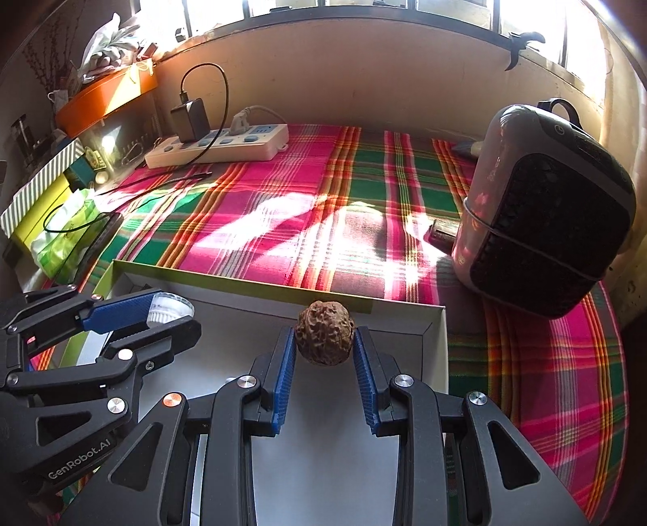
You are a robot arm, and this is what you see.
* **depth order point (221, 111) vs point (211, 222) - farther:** point (221, 111)
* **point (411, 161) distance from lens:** 27.7 cm
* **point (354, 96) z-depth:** 33.2 cm
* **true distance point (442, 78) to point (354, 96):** 15.1 cm
